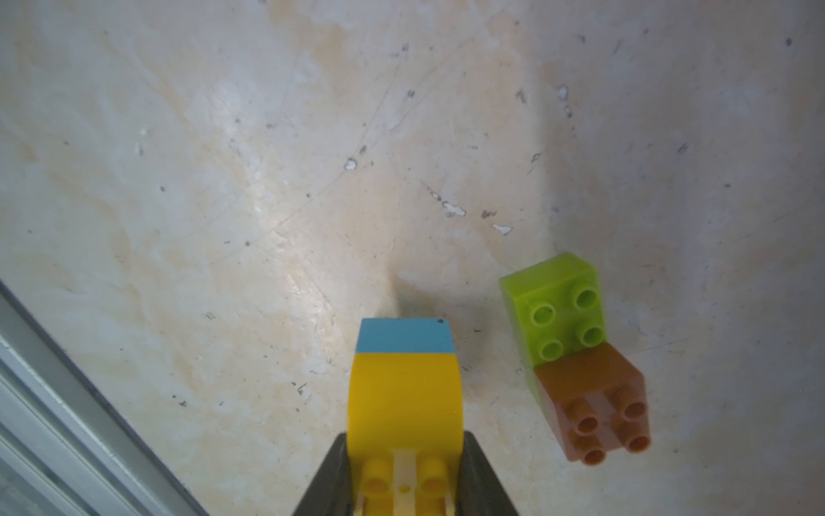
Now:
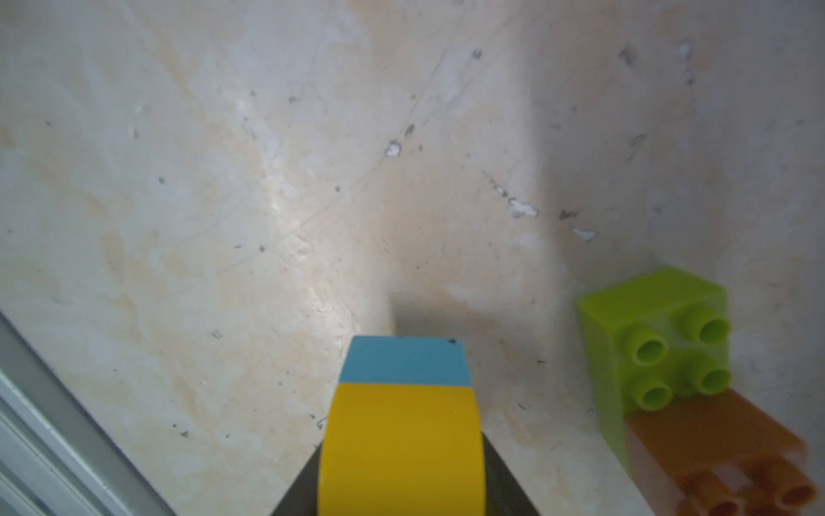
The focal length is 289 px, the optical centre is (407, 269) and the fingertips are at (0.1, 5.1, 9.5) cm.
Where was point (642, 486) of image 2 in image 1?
[550, 422]
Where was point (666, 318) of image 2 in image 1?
[554, 290]
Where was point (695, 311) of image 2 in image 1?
[575, 284]
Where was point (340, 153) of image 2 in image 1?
[308, 167]
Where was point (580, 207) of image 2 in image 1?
[497, 208]
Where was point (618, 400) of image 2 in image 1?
[529, 355]
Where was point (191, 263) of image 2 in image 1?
[188, 256]
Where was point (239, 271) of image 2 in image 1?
[229, 262]
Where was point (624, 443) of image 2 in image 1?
[536, 389]
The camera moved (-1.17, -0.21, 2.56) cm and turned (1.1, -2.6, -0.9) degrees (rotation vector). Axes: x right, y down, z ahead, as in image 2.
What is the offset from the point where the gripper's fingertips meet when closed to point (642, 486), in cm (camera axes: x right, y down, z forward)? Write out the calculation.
Match in image 1: (550, 422)
Lens distortion: small
With the camera's turn undone = (550, 422) rotated by (-1.1, 2.6, 0.9) degrees = (566, 435)
Parallax in x = 566 - 642 = -76 px
Pixels from centre = 566 - 407 = 159 px
Depth = (focal length * move right - pixels from centre * move ahead) / parallax = (289 * (-1.17) - 159 * 2.56) / (-76) = (-338.13 - 407.04) / (-76) = -745.17 / (-76) = 9.8 cm
Right of the camera ~ 8.0 cm
Down from the camera ~ 6.9 cm
From the fingertips = (right, down, depth) - fingertips = (8.0, 6.9, 9.8) - (0.1, 5.1, 9.5) = (7.9, 1.8, 0.3) cm
Between the fingers? no
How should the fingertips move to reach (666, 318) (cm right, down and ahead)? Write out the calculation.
Match in image 1: (554, 290)
Lens distortion: small
With the camera's turn undone = (554, 290) rotated by (-1.1, 2.6, 0.9) degrees = (571, 299)
Parallax in x = 571 - 666 = -95 px
Pixels from centre = 571 - 407 = 164 px
Depth = (focal length * move right - pixels from centre * move ahead) / parallax = (289 * (-1.17) - 164 * 2.56) / (-95) = (-338.13 - 419.84) / (-95) = -757.97 / (-95) = 8.0 cm
Right of the camera = (x - centre x) * depth / focal length = (666 - 407) * 8.0 / 289 = 7.2 cm
Down from the camera = (y - centre y) * depth / focal length = (318 - 269) * 8.0 / 289 = 1.4 cm
From the fingertips = (right, down, depth) - fingertips = (7.2, 1.4, 8.0) - (0.1, 5.1, 9.5) = (7.1, -3.7, -1.5) cm
Between the fingers? no
